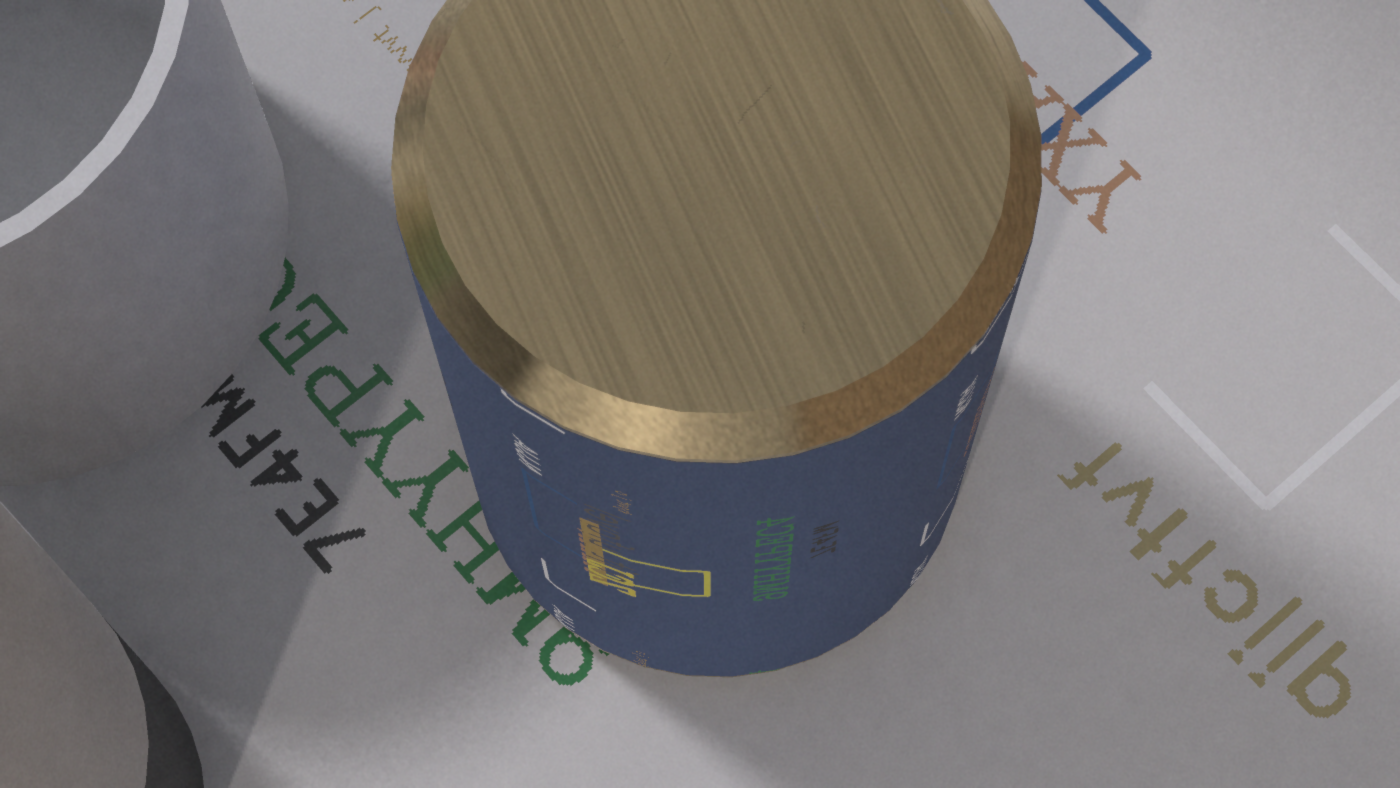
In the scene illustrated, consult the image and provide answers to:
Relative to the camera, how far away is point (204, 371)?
386 mm

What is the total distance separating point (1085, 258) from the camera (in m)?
0.401

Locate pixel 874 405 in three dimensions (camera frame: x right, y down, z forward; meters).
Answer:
(0.019, 0.001, 0.279)

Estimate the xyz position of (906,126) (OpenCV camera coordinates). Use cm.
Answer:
(2.3, -3.0, 28.7)

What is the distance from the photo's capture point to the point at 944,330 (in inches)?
11.03

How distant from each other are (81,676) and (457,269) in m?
0.068

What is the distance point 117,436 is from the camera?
383 mm

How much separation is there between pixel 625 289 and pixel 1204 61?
164 mm

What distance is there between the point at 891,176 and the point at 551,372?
4.4 centimetres

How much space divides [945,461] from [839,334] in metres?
0.049

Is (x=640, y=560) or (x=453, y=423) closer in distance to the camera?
(x=640, y=560)

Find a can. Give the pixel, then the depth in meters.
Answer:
(717, 299), 0.281 meters

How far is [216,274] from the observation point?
1.213 ft

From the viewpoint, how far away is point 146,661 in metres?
0.380

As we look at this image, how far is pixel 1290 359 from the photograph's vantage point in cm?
39.5

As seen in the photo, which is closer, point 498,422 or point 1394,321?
point 498,422

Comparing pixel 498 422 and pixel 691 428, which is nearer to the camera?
pixel 691 428

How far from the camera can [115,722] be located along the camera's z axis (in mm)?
317
